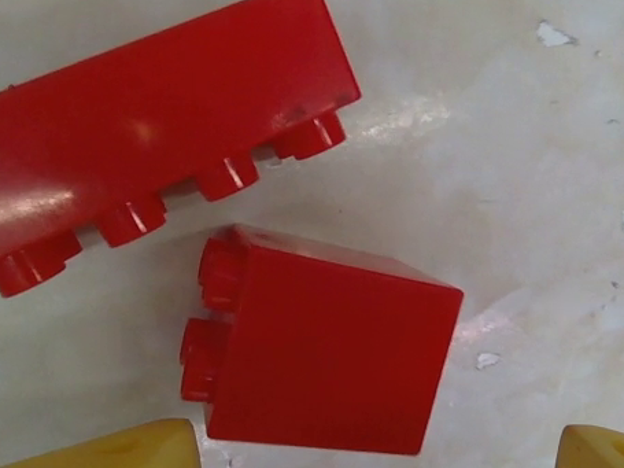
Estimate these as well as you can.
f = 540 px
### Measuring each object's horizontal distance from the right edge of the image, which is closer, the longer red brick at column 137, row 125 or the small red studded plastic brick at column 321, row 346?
the small red studded plastic brick

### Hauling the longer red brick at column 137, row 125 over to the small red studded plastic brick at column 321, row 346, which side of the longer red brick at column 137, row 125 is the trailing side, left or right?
left

